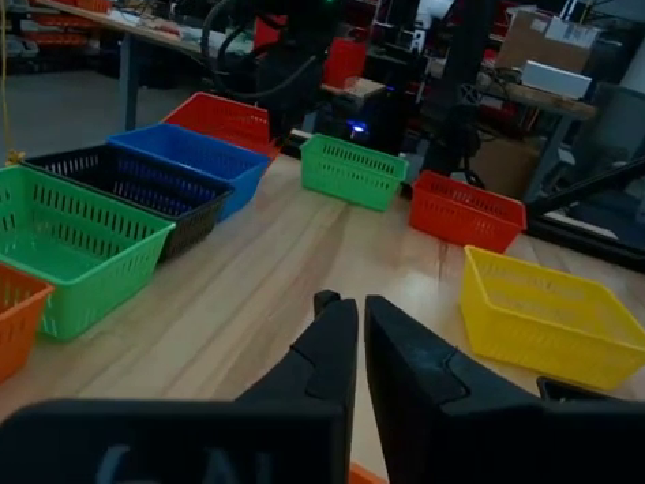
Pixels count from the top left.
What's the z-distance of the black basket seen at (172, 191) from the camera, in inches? 18 inches
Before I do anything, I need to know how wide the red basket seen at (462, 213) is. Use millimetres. 147 millimetres
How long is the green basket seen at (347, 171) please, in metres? 0.15 metres
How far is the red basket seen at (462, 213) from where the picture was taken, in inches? 24 inches
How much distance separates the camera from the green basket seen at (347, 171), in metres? 0.64 metres
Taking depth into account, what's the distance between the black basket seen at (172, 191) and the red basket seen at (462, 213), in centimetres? 37 centimetres
